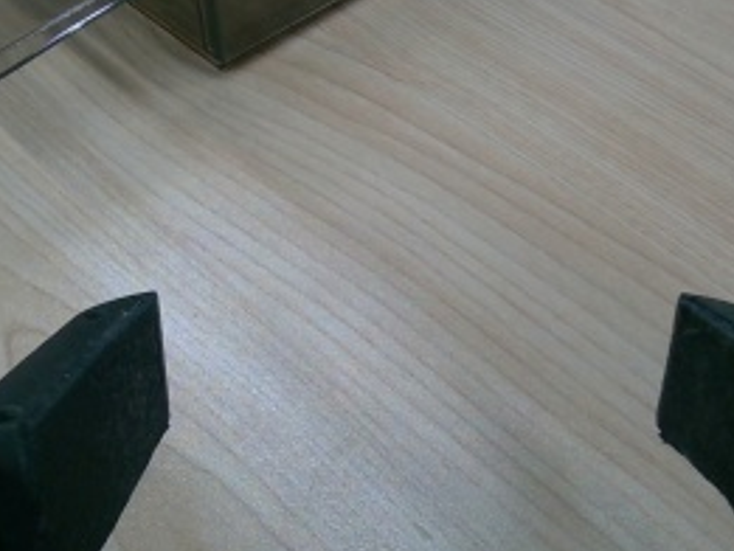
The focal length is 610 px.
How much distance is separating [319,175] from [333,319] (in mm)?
46

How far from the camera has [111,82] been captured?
7.29 inches

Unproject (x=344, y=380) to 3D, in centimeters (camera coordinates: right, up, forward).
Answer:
(-0.5, -2.4, 13.7)

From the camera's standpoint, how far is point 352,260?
0.507 ft

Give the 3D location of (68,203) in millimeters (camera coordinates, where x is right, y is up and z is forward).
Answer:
(-78, 19, 159)

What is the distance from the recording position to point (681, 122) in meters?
0.191

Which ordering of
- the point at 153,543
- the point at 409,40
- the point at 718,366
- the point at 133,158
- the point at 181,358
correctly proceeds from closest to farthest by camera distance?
the point at 718,366
the point at 153,543
the point at 181,358
the point at 133,158
the point at 409,40

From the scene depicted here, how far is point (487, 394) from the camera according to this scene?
0.449ft

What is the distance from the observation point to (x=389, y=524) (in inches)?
4.74

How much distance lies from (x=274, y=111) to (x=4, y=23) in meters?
0.098

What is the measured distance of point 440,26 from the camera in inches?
8.29

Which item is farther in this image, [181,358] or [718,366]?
[181,358]

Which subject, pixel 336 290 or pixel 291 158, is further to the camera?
pixel 291 158

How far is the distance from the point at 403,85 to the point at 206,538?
5.52 inches

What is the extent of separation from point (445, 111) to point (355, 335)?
0.082 m

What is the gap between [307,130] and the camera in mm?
179

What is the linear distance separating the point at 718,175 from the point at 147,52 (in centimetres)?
17.8

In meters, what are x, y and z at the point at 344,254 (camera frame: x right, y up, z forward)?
(-0.006, 0.005, 0.155)

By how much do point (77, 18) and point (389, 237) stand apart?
93mm

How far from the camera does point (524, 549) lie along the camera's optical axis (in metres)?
0.119

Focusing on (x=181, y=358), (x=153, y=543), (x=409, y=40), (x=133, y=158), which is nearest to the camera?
(x=153, y=543)

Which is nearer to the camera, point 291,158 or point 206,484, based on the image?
point 206,484

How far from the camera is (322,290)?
0.149 meters
